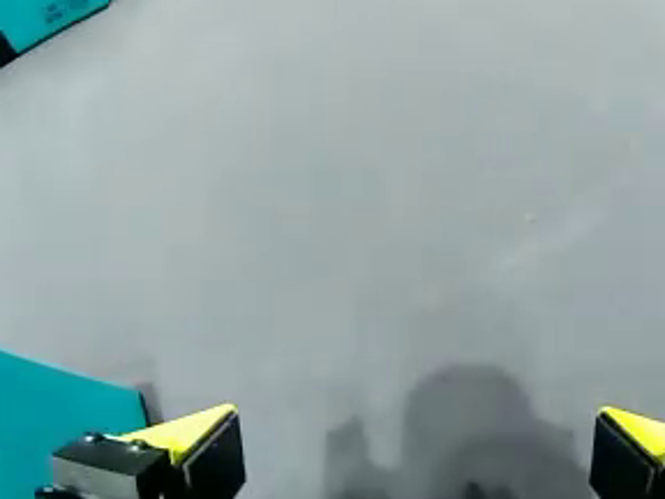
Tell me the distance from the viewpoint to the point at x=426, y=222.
11.0 in
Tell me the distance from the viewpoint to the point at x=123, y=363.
11.0 in
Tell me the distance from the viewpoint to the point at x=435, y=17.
13.5 in
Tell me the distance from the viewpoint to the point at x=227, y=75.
13.9 in
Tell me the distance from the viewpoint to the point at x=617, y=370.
8.9 in
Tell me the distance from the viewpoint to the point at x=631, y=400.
8.6 in
